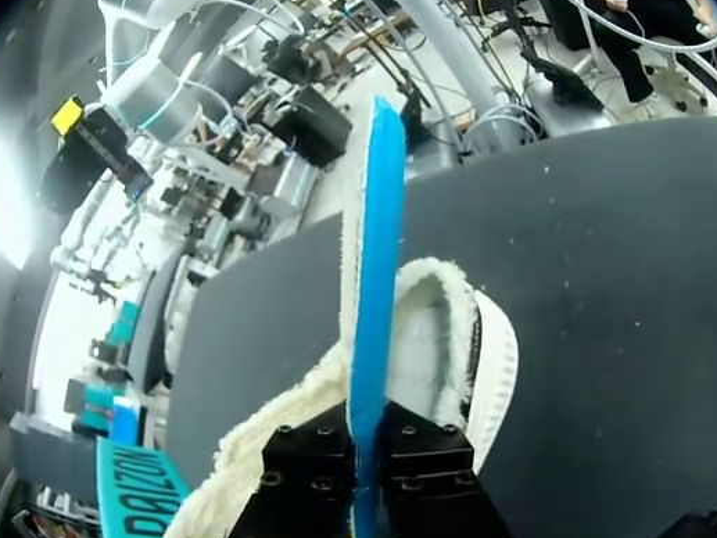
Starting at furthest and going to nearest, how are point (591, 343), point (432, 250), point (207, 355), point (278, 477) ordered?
point (207, 355) > point (432, 250) > point (591, 343) > point (278, 477)

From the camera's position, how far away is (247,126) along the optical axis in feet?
6.237

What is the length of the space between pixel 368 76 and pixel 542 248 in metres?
3.214

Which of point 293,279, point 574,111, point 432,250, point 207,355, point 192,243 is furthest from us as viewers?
point 192,243

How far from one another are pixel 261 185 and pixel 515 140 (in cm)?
153.4

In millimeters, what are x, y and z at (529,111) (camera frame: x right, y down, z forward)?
(532, -518, 722)

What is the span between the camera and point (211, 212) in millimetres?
3178

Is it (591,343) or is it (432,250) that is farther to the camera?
(432,250)

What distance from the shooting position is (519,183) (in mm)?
180

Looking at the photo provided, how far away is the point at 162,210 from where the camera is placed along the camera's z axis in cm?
297.3

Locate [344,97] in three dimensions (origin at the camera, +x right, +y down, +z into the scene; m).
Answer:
(-0.152, -1.804, 2.705)

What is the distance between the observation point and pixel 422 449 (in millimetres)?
69

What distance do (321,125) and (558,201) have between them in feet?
6.825

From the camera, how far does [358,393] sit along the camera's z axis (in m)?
0.082

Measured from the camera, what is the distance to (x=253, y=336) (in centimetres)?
33.0

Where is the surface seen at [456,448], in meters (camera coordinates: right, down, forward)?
(0.028, 0.050, 0.068)

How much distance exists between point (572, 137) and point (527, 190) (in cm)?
6.6

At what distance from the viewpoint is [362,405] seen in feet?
0.271

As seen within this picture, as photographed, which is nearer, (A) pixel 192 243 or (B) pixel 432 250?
(B) pixel 432 250

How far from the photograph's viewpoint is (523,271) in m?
0.154

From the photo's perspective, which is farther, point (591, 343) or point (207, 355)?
point (207, 355)

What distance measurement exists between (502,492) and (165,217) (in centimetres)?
385.5

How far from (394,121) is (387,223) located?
33 millimetres
